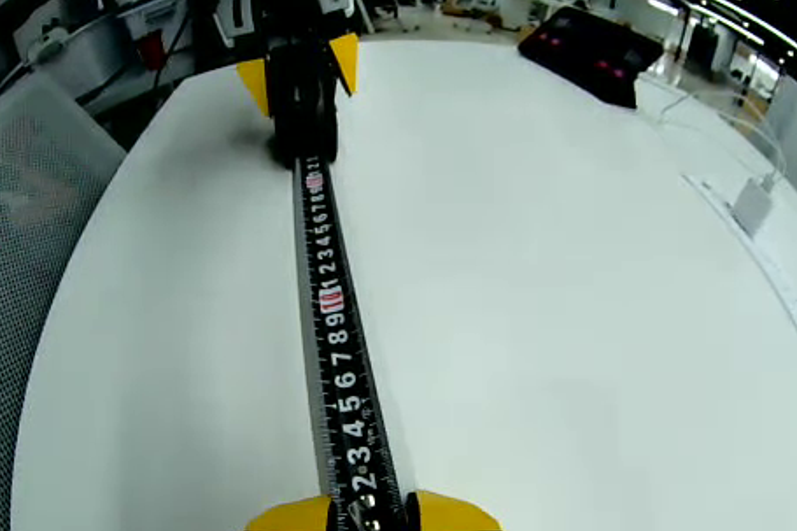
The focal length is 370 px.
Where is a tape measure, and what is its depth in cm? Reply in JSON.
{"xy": [352, 444], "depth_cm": 12.6}
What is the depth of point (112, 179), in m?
0.268
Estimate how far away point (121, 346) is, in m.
0.161
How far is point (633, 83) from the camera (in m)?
0.345
